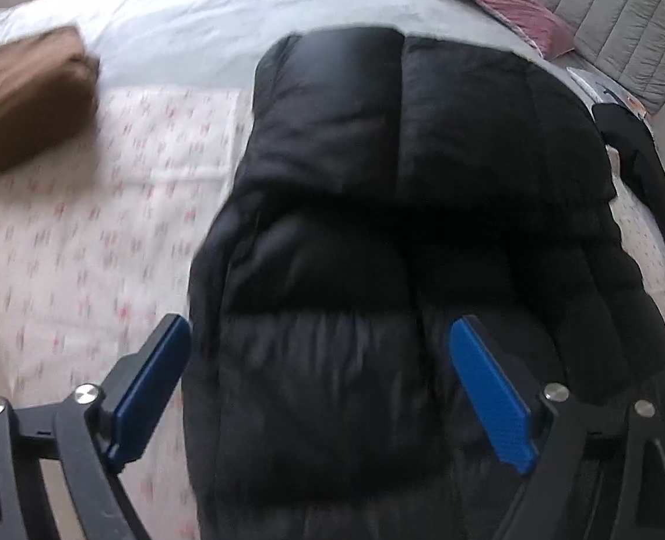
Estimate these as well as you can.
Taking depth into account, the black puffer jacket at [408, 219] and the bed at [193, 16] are 69 centimetres apart.
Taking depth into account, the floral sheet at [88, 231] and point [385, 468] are 35 centimetres apart.
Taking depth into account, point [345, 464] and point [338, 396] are 5 centimetres apart.
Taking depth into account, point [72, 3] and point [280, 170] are 91 centimetres apart.
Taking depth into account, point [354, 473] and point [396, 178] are 22 centimetres apart.
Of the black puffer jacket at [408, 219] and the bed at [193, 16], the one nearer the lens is the black puffer jacket.
